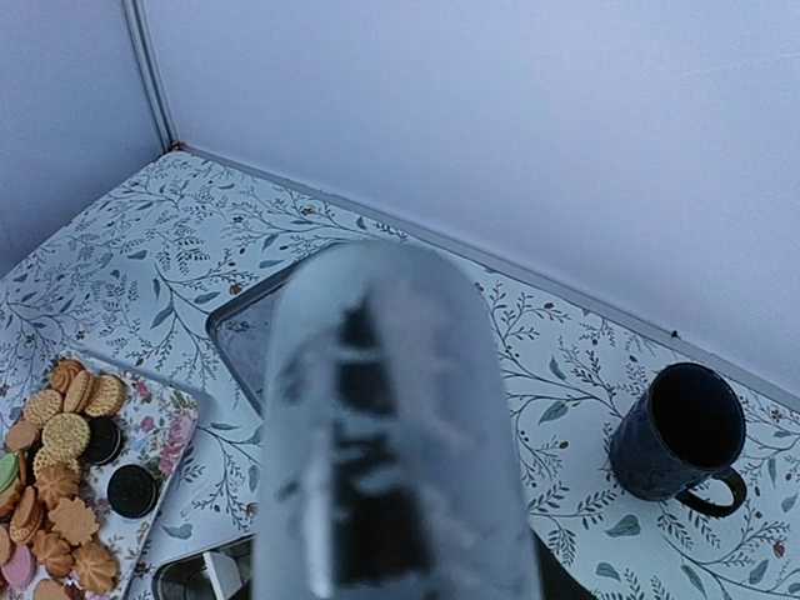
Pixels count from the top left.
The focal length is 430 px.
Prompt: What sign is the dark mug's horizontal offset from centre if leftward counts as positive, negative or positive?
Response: Negative

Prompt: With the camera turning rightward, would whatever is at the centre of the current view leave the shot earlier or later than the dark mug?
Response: Earlier

